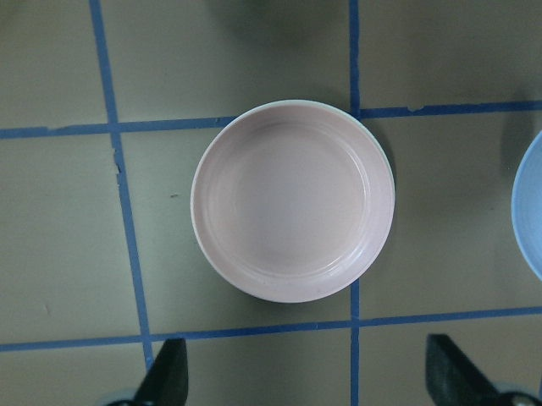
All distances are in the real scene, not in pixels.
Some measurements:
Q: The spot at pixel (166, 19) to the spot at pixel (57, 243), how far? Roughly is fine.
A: 10 in.
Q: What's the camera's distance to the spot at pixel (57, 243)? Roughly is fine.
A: 16 in.
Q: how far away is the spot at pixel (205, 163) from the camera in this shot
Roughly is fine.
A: 15 in.
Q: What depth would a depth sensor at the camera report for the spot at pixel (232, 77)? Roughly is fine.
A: 15 in.
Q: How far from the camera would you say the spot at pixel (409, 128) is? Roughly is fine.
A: 16 in.
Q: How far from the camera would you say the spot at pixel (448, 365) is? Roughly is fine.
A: 5 in.
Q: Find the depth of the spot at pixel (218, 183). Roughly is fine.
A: 15 in.
